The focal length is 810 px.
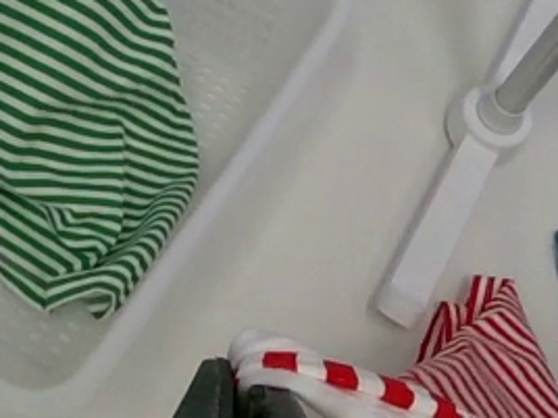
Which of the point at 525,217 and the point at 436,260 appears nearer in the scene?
the point at 436,260

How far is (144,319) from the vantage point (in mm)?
410

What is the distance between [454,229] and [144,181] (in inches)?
8.42

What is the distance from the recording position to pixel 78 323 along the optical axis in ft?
1.641

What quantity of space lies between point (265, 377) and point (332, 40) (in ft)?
1.315

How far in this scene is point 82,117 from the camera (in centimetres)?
47.8

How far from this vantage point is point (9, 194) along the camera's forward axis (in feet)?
1.625

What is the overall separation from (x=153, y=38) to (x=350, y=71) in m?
0.184

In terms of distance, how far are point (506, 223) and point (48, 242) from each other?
0.324 meters

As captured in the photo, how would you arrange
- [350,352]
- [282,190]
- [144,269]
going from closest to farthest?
[144,269] < [350,352] < [282,190]

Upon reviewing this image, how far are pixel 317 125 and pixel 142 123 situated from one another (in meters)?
0.146

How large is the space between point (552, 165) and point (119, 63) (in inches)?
13.32

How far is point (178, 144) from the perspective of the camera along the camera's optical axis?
55.0 centimetres

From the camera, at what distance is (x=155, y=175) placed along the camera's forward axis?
1.746 ft

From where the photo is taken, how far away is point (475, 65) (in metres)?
0.662

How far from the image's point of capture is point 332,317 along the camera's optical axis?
0.538m

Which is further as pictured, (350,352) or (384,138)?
(384,138)

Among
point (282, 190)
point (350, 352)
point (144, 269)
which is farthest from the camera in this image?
point (282, 190)

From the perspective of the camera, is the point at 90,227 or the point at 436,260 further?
the point at 436,260

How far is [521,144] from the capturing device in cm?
60.3

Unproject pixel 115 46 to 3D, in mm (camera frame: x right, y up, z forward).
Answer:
(-96, 95, 486)

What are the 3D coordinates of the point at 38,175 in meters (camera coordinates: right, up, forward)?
(-0.139, 0.019, 0.469)

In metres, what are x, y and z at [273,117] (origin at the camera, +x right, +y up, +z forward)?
(-0.003, 0.052, 0.480)
